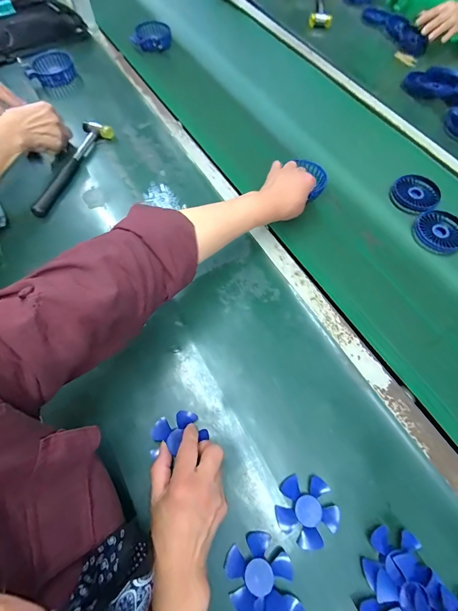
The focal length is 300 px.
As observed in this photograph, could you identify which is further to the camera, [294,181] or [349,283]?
[349,283]

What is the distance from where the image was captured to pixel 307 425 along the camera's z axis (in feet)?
1.291

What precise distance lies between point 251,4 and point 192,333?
3.483 ft

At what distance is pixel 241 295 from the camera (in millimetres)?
475

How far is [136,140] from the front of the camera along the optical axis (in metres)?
0.624

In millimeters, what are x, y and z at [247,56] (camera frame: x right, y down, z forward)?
(49, -642, 770)

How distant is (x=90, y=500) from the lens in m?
0.265

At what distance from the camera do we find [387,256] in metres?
0.549

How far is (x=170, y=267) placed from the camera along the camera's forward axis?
1.112 ft

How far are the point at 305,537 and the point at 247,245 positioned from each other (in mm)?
413

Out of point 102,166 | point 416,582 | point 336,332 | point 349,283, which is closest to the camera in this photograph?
point 416,582

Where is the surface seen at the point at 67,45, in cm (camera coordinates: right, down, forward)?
(-40.8, -65.7, 75.5)

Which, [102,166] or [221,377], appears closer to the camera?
[221,377]

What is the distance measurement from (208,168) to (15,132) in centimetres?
32.9

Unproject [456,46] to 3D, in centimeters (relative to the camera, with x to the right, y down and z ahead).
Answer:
(66.3, -75.5, 87.2)

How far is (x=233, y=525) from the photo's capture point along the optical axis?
353 millimetres

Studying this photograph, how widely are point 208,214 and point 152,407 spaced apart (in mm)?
270

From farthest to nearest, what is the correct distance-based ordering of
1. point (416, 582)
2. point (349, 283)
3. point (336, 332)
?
point (349, 283)
point (336, 332)
point (416, 582)

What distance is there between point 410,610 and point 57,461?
382 millimetres

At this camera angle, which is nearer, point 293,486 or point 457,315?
point 293,486

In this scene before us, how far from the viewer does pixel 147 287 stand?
1.064ft

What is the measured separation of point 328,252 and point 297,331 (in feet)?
0.621

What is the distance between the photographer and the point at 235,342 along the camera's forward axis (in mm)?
444
